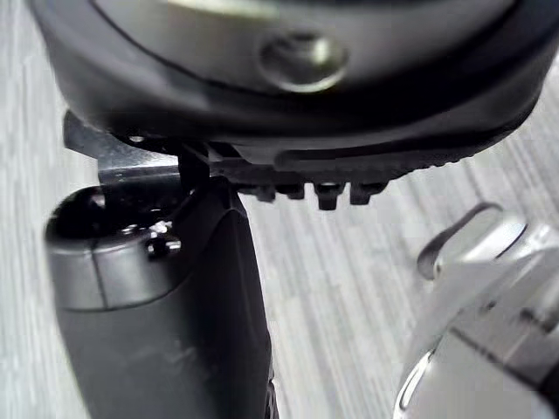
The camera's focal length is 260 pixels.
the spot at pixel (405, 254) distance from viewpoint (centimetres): 56.1
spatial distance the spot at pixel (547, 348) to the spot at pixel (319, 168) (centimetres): 15.7
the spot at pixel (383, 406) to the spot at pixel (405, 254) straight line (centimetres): 30.9
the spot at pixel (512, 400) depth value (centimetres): 12.2
